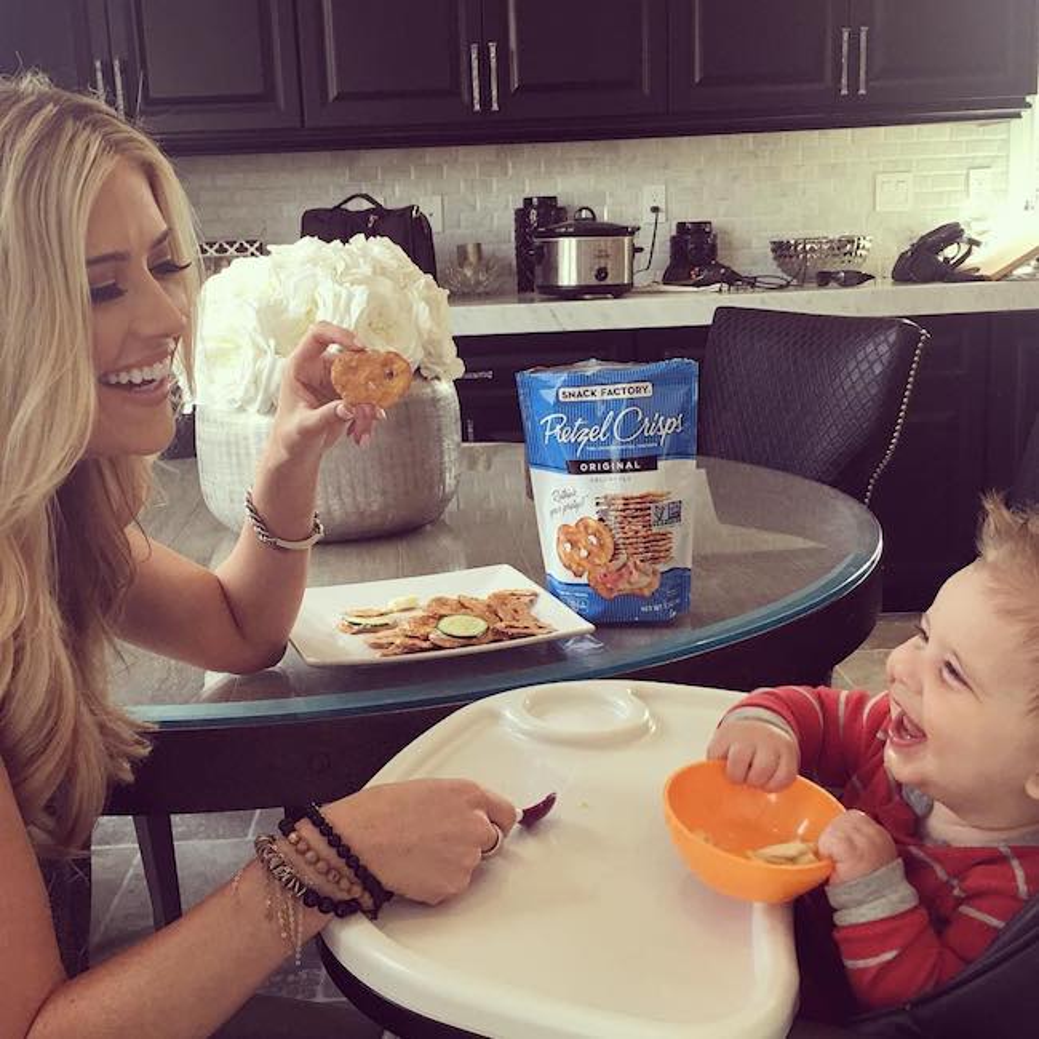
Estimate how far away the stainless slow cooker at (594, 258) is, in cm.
384.4
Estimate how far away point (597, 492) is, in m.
1.199
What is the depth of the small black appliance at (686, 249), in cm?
430.1
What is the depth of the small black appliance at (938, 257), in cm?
395.9
